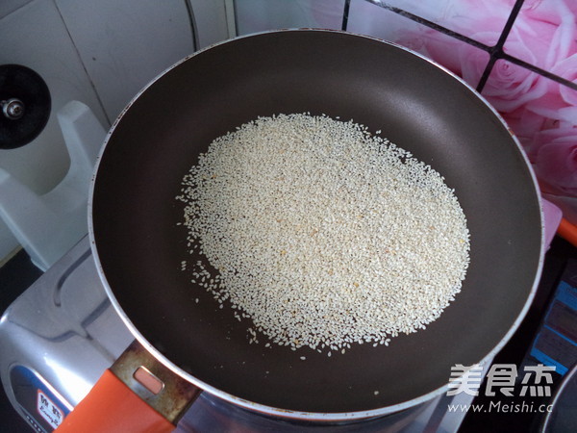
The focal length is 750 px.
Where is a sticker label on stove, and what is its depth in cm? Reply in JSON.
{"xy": [49, 410], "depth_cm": 48.5}
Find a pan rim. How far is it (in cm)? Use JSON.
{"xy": [272, 409], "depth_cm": 43.0}
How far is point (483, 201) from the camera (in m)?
0.54
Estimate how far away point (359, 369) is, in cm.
49.0
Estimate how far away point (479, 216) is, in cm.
54.0
